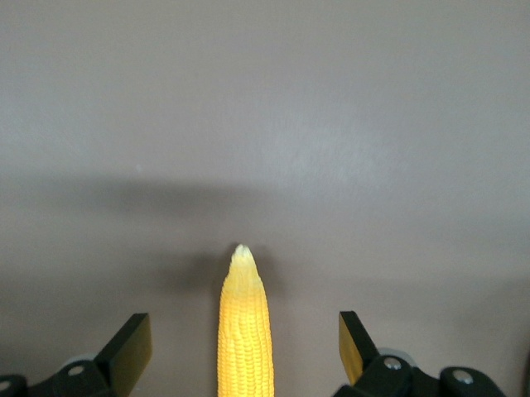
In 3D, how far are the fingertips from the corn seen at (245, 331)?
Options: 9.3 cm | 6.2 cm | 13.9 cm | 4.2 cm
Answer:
9.3 cm
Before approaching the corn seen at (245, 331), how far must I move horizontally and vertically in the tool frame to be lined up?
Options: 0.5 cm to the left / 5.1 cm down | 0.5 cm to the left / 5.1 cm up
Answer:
0.5 cm to the left / 5.1 cm down
